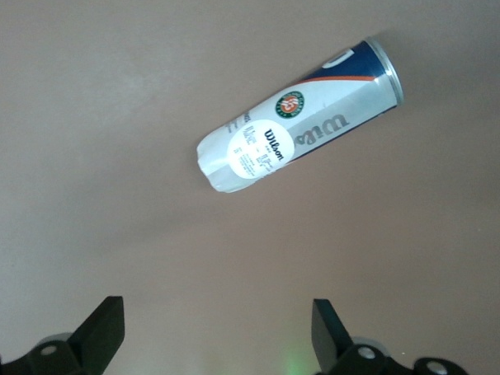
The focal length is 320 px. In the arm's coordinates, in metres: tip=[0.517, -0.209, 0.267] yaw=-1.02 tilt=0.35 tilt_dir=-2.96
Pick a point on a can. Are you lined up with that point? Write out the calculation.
Can: at (302, 135)
Spot straight below the gripper: (252, 177)
Error right in the image: about 0.050 m
Error up in the image: about 0.048 m
Image right, in the arm's axes = (cos(yaw), sin(yaw)) = (cos(-1.02), sin(-1.02)) = (0.523, -0.852)
Image up, in the arm's axes = (-sin(yaw), cos(yaw)) = (0.852, 0.523)
Move = error right * image right + error up * image up = 0.050 * (0.523, -0.852) + 0.048 * (0.852, 0.523) = (0.067, -0.017) m
Target = tip + move = (0.517, -0.209) + (0.067, -0.017) = (0.584, -0.226) m
Length of the move = sqrt(0.067^2 + (-0.017)^2) = 0.069 m
Lined up (within 0.02 m)? 0.069 >= 0.02, so no
